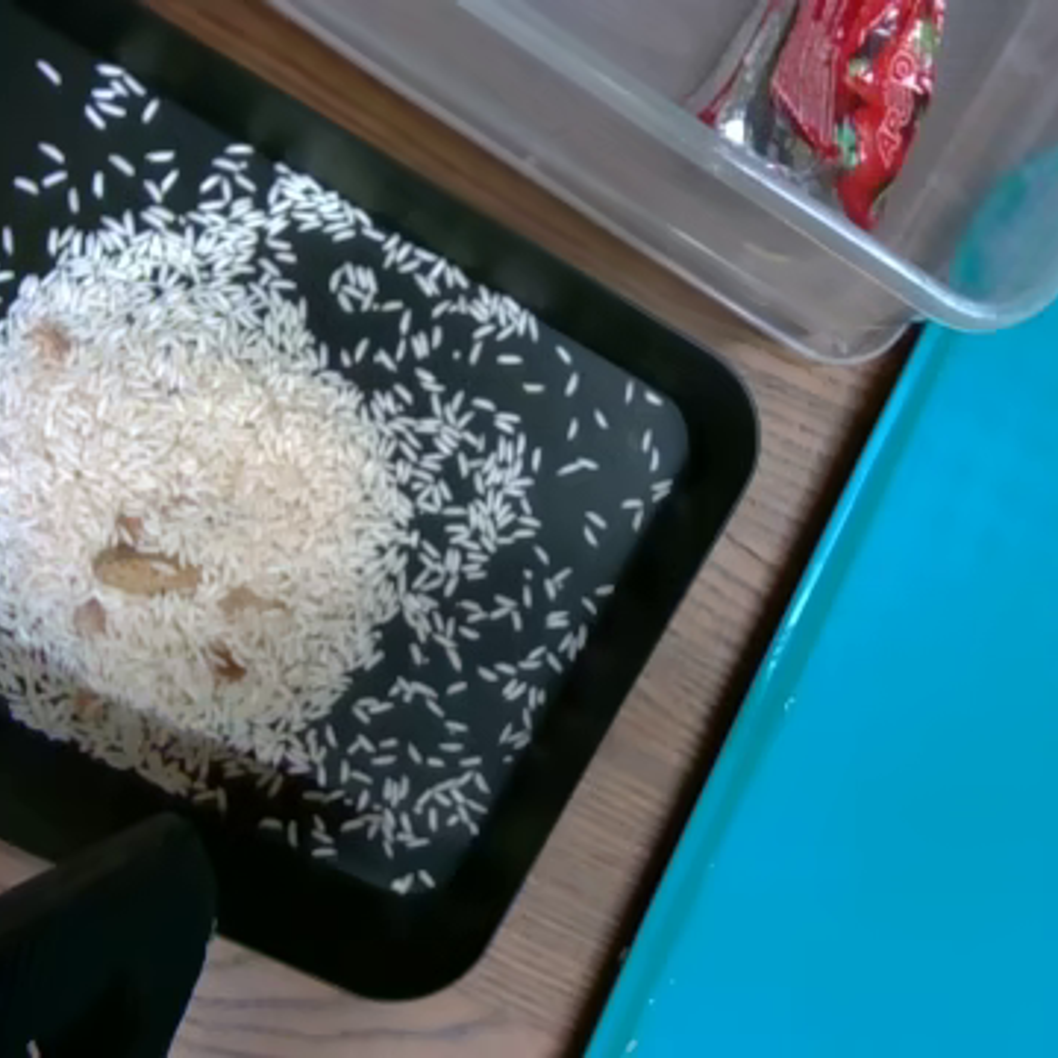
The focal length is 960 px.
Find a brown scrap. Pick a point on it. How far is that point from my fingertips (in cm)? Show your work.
Where the fingertips would meet: pixel (661, 869), depth ≈ 9.5 cm
Brown scrap: pixel (133, 571), depth ≈ 25.5 cm
Forward = object depth - fingertip depth = 25.5 - 9.5 = 16.0 cm
Right of the fingertips ≈ -14.3 cm
Down from the fingertips ≈ -2.3 cm
Straight-line distance = sqrt(forward^2 + right^2 + down^2) = sqrt(16.0^2 + (-14.3)^2 + (-2.3)^2) = 21.6 cm
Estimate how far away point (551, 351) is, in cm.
27.1
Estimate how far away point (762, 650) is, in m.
0.292
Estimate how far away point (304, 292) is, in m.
0.259
